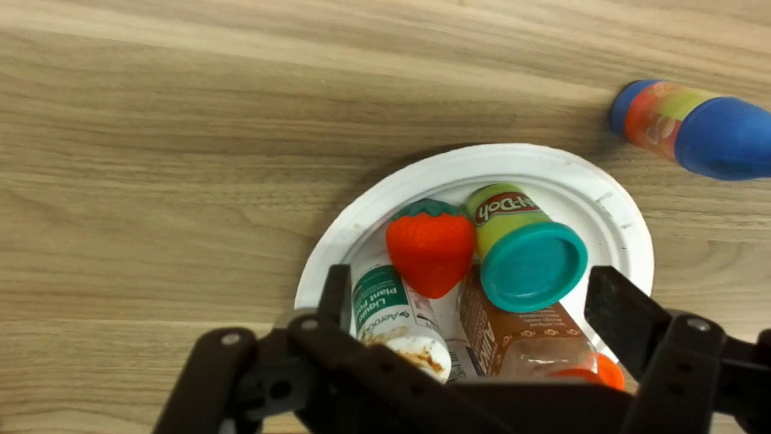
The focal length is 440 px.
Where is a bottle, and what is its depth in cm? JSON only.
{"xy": [700, 127], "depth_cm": 18.2}
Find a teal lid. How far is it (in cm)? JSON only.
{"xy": [533, 264], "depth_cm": 20.8}
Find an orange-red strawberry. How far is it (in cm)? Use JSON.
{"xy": [429, 232], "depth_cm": 21.3}
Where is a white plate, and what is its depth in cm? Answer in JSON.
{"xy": [576, 193], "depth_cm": 23.9}
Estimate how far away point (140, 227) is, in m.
0.232
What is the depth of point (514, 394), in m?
0.092
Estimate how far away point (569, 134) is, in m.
0.241
